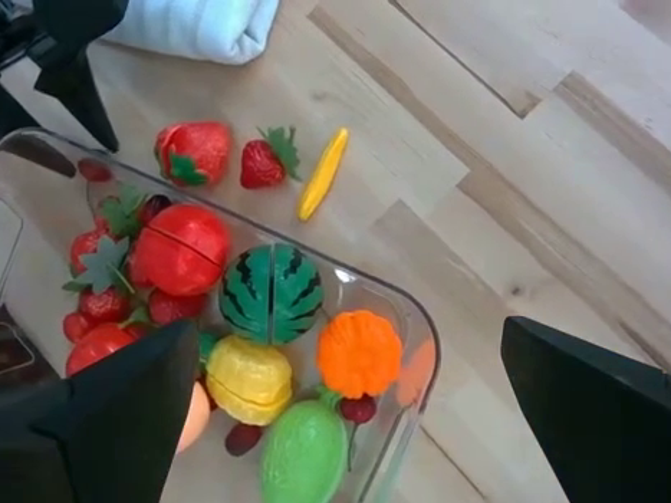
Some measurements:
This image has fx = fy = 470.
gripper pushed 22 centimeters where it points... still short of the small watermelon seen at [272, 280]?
No
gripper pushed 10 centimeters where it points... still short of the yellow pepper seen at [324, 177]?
Yes
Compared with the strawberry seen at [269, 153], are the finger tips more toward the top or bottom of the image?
Bottom
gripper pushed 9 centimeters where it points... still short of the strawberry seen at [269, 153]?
Yes
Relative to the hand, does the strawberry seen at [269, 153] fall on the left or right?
left
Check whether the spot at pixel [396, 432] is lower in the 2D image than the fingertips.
Yes
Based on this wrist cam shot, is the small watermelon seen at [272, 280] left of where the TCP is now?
Yes
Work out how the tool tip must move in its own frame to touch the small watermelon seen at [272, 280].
Left by 3.8 centimeters, down by 4.8 centimeters, forward by 14.2 centimeters
